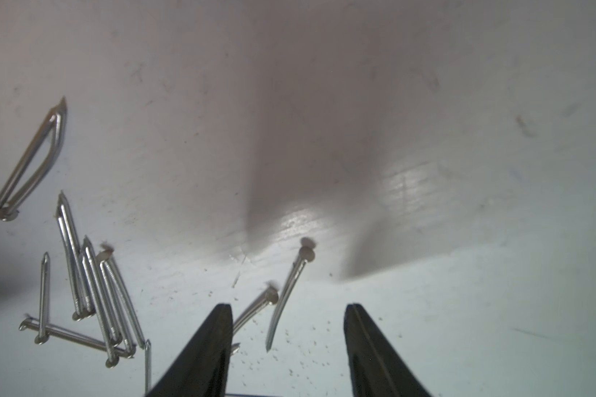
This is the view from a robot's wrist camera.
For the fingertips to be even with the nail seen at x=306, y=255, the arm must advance 1.7 centimeters.
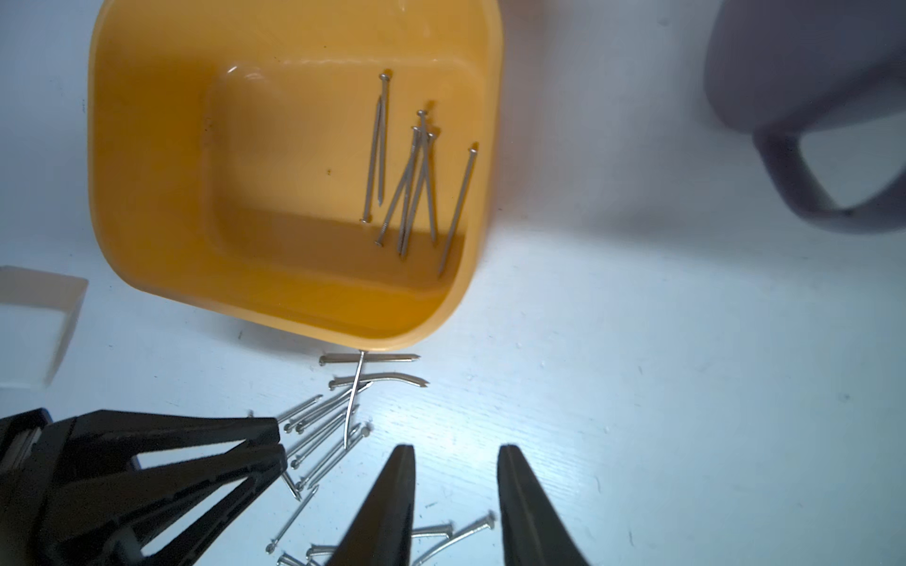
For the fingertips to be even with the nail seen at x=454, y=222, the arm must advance 12.5 centimeters.
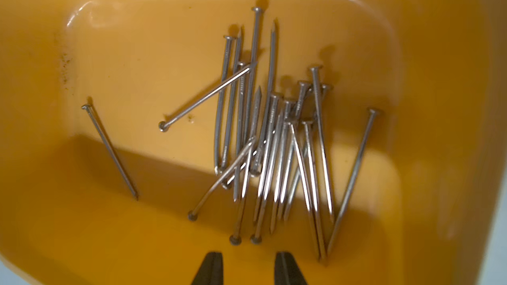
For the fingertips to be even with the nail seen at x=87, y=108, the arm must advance 11.0 centimeters.
